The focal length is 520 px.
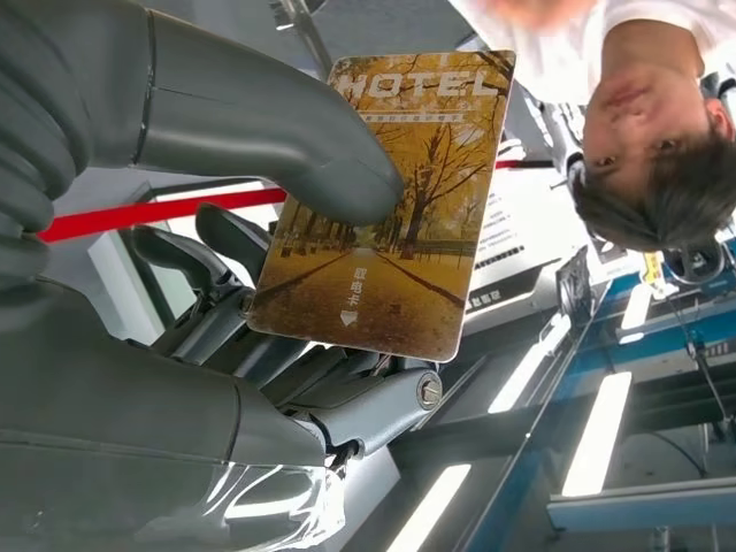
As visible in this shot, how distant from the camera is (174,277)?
3491 mm

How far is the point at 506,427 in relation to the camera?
3937mm

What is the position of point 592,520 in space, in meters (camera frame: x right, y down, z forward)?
(1.046, 1.137, 2.304)

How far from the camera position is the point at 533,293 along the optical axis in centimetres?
760.4

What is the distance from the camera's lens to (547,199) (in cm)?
742.8

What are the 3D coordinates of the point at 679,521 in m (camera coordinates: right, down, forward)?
(1.313, 1.037, 2.068)

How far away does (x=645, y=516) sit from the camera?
7.063ft

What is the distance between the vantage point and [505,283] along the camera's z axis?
7.920 meters

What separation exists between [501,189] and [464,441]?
4606 millimetres

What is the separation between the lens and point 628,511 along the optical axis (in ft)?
7.201

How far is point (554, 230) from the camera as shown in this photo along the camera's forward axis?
7453 millimetres

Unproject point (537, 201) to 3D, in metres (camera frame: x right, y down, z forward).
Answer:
(2.538, -1.109, 7.495)

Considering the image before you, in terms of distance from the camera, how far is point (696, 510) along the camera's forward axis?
2.015 meters
